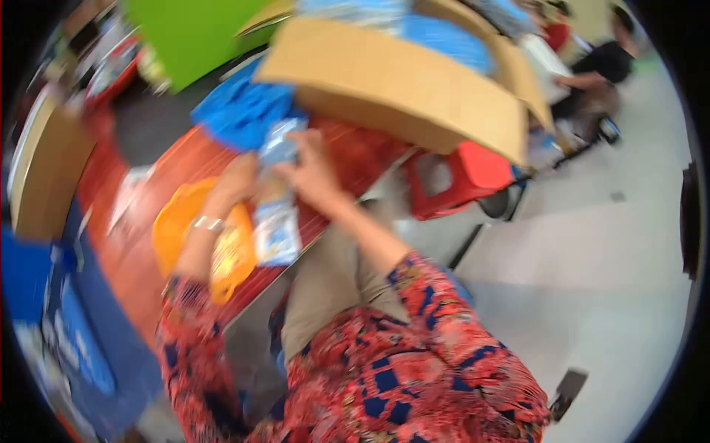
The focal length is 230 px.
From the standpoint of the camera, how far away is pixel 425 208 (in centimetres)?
111.8

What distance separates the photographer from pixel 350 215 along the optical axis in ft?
1.20

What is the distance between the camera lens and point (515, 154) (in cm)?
25.0

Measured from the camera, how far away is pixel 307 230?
0.46 m

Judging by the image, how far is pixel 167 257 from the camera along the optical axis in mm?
306

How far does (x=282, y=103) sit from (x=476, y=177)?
725 mm

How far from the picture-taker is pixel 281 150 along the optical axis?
420mm

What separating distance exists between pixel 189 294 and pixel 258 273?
0.687 ft

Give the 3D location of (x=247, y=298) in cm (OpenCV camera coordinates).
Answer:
(-20.3, 15.4, 40.7)

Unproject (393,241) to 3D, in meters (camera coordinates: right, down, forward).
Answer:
(0.071, 0.031, 0.361)

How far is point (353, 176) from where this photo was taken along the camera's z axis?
1.497 feet

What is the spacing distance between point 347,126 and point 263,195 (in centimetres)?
23.1

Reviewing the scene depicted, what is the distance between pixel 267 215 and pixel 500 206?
145.7 cm

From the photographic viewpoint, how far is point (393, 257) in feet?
1.17

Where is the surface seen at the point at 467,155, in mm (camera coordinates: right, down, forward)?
(446, -250, 753)

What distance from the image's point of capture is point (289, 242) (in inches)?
16.60

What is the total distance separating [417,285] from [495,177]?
753 mm
